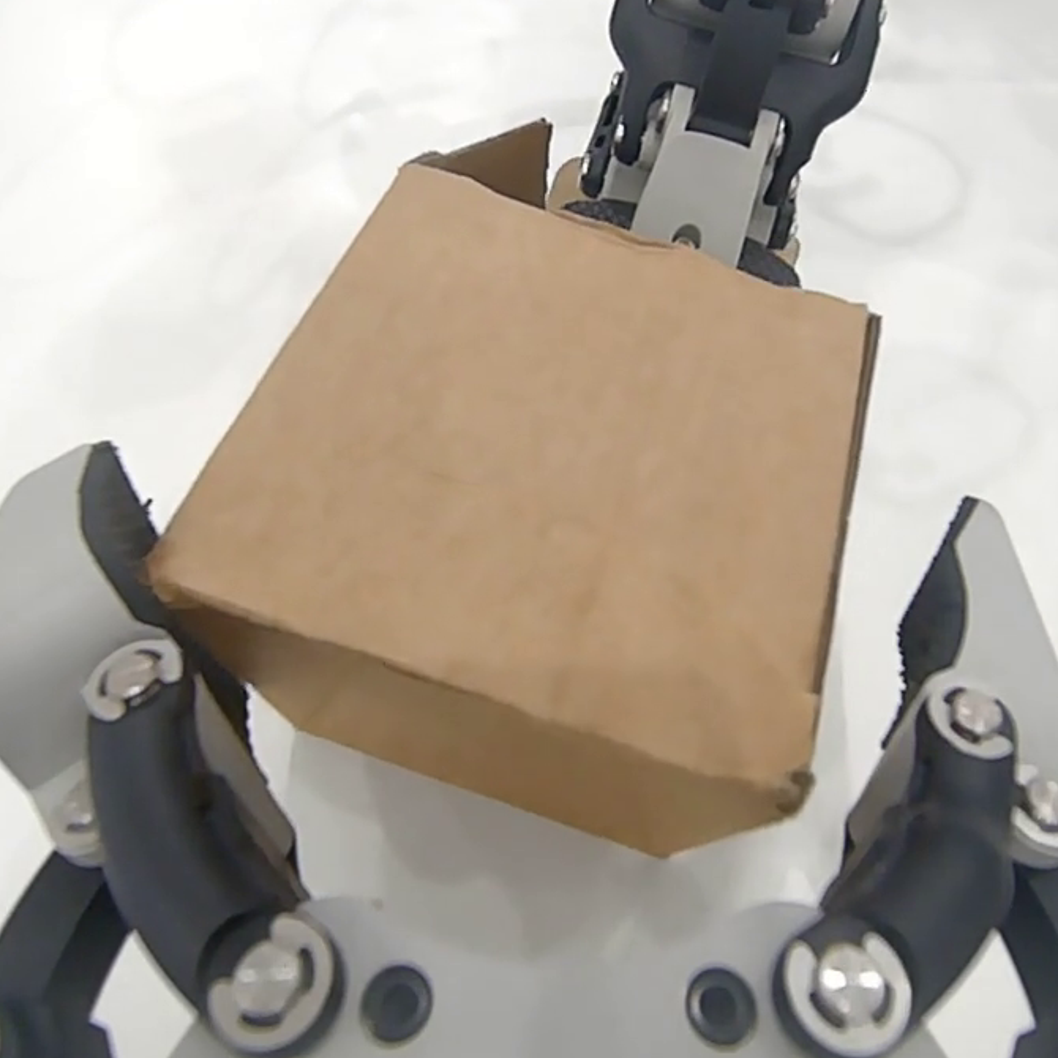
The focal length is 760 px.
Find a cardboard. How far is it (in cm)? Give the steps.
Location: (518, 531)
Edge pixels: (283, 346), (825, 659)
Apparent size = √((825 − 283)² + (659 − 346)²) = 626 px
Physical size ≈ 8.5 cm
Depth = focal length × physical size / apparent size = 760 × 8.5 / 626 = 10.3 cm
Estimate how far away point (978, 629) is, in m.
0.09
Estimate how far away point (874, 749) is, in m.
0.16
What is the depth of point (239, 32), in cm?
27.3
